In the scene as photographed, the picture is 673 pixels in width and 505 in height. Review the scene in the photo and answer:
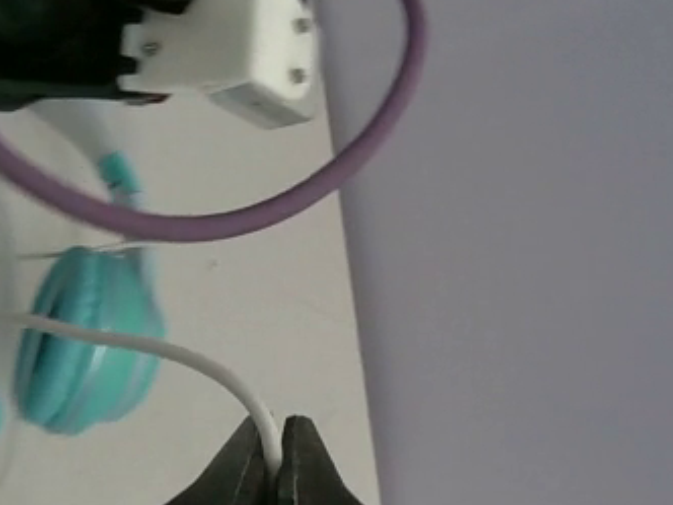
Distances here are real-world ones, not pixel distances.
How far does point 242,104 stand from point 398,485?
1.648 feet

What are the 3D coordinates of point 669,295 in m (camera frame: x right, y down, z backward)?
(0.243, 0.032, -0.584)

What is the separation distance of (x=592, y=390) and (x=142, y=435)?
0.346 m

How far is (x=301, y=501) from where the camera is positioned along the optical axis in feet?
0.312

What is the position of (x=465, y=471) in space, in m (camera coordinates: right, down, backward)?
(0.114, 0.194, -0.692)

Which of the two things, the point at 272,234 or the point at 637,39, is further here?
the point at 272,234

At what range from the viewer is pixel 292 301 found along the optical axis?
660 mm

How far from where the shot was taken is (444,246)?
27.65 inches

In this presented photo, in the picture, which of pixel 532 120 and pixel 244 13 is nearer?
pixel 244 13

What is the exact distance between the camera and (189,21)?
30.6cm

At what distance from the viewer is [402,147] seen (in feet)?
2.387

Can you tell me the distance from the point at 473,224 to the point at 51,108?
13.81 inches

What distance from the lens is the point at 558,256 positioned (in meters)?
0.638

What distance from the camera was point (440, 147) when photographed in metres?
0.704

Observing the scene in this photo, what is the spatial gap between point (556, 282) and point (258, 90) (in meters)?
0.396

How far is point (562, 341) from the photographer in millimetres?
636

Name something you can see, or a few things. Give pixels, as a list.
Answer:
- white cord (110, 331)

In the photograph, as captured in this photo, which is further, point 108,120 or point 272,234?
point 272,234
